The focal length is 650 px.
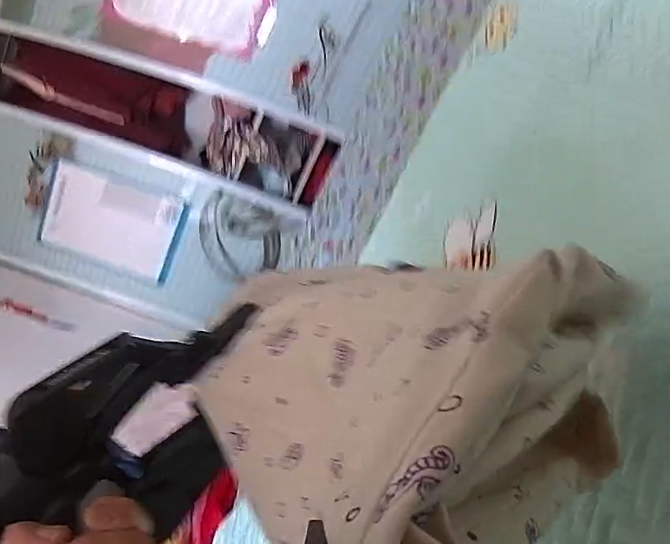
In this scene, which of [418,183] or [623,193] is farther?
[418,183]

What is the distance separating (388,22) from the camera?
2320 millimetres

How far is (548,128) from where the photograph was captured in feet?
1.750

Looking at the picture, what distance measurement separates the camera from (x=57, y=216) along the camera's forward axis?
8.627ft

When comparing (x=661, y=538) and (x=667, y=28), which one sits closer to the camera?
(x=661, y=538)

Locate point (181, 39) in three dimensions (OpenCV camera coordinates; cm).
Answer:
(-58.0, -90.8, 232.6)

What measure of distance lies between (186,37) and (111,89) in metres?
0.389

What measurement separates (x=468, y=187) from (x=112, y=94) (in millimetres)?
2168

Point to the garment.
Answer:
[406, 390]

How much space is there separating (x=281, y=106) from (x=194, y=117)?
1.369 ft

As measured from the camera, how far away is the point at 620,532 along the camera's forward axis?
0.897ft

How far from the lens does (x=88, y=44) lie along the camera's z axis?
7.586 feet

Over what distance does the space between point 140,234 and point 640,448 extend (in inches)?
102.59

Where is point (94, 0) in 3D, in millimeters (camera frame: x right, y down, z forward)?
(-913, -1084, 2232)

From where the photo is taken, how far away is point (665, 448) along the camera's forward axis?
269 millimetres

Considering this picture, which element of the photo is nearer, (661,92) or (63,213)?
(661,92)

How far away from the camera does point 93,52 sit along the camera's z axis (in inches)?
91.56

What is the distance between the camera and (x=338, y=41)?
235.1 cm
